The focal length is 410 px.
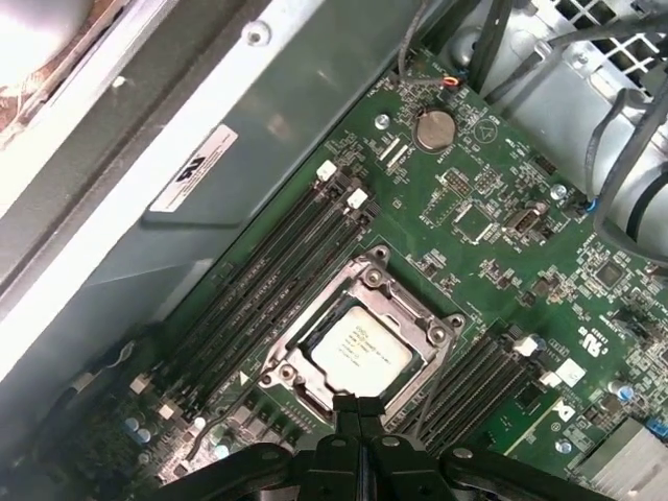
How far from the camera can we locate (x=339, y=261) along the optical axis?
0.741 ft

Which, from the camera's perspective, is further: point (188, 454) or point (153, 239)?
point (188, 454)

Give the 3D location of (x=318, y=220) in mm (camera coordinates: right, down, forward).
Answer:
(-8, -19, 222)

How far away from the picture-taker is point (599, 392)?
0.753ft

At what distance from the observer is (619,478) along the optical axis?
0.221m

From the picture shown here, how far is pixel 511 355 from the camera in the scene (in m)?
0.215

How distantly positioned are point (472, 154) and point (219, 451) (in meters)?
0.214

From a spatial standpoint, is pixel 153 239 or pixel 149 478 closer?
pixel 153 239

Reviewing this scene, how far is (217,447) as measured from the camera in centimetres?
22.8

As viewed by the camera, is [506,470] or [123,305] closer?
[506,470]

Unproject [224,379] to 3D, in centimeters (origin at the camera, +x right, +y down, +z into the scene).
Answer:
(-6.0, 6.9, 22.8)

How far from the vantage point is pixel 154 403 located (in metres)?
0.219

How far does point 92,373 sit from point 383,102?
19.9 centimetres

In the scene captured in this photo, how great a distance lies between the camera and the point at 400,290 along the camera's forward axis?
22.2cm

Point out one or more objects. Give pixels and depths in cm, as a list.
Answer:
- socket [420, 316]: 22.3 cm
- motherboard [491, 219]: 22.4 cm
- cpu [360, 350]: 22.1 cm

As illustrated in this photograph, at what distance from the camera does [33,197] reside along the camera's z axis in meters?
0.075

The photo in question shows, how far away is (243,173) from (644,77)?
214 mm

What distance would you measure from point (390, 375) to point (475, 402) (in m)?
0.050
